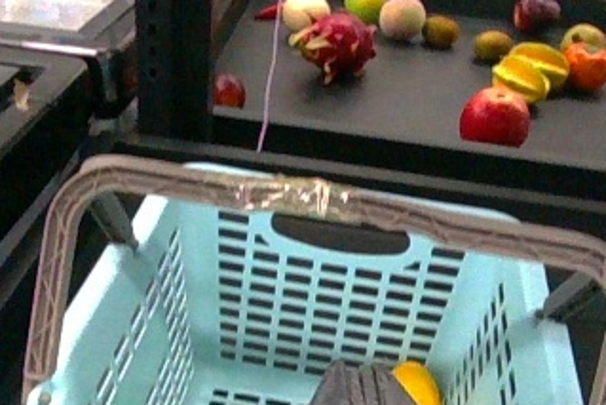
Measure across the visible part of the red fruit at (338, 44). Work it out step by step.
True size ~ 11.2 cm
Edge pixels: (317, 19), (361, 71)
Size in pixels = sqrt((361 - 317)**2 + (71 - 19)**2) = 68 px
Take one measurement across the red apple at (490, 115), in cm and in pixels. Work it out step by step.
True size ~ 9.6 cm
Edge pixels: (460, 115), (529, 115)
Size in pixels = 529 - 460 = 69 px
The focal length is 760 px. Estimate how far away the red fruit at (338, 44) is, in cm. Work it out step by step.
Distance from the camera = focal length * true size / size in pixels = 760 * 11.2 / 68 = 125.2 cm
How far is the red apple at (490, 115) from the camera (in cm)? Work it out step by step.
Distance from the camera = focal length * true size / size in pixels = 760 * 9.6 / 69 = 105.7 cm
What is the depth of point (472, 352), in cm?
59.8
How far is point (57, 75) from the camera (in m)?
0.832
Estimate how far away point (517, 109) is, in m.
1.082
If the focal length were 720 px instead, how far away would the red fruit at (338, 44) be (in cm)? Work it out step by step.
Distance from the camera = focal length * true size / size in pixels = 720 * 11.2 / 68 = 118.6 cm
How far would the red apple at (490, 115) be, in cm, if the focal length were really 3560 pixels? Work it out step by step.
Distance from the camera = focal length * true size / size in pixels = 3560 * 9.6 / 69 = 495.3 cm
